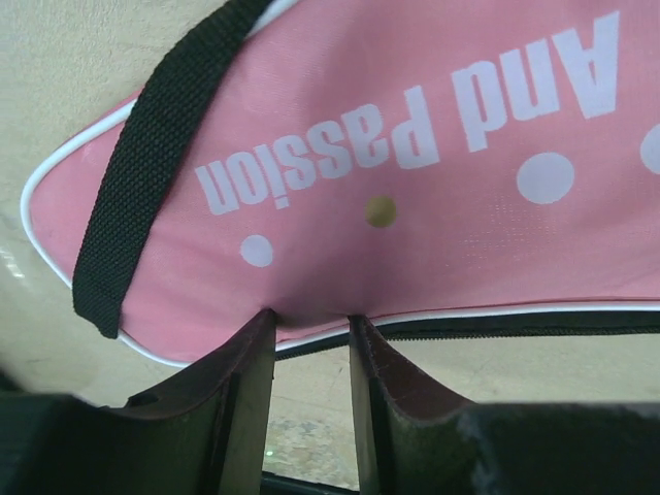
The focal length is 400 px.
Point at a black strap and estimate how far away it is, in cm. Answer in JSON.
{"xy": [177, 95], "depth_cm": 11.0}
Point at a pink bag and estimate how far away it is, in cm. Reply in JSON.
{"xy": [436, 164], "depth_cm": 10.3}
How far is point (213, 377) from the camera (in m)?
0.08
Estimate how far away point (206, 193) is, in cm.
12.8
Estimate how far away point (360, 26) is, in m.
0.09
